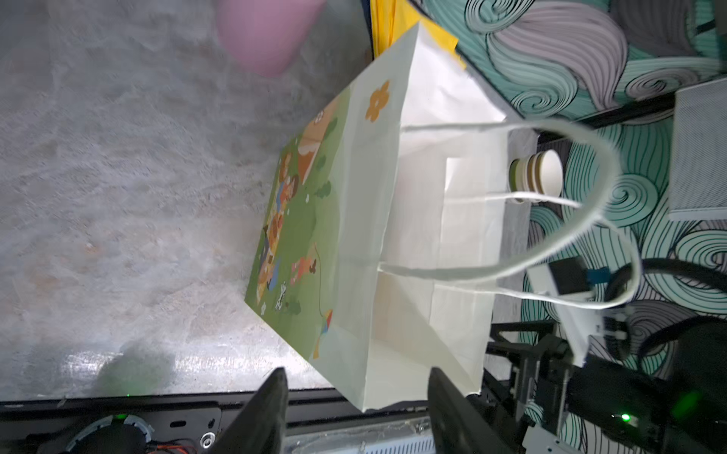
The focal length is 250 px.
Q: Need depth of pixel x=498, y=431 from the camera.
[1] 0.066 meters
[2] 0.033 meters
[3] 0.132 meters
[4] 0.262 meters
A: [4] 0.262 meters
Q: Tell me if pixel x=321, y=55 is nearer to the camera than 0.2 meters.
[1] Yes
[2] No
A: [2] No
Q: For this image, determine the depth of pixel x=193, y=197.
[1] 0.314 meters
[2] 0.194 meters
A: [1] 0.314 meters
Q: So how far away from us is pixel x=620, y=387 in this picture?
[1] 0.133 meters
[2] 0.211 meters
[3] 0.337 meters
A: [2] 0.211 meters
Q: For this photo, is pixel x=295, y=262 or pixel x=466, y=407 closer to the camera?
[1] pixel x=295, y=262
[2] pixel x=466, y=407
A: [2] pixel x=466, y=407
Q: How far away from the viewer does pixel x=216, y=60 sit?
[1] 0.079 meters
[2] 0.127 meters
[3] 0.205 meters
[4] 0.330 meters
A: [4] 0.330 meters
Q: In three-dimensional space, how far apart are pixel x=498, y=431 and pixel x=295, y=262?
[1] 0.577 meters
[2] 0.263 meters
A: [2] 0.263 meters
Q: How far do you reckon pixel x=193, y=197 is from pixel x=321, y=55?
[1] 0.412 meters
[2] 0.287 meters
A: [2] 0.287 meters
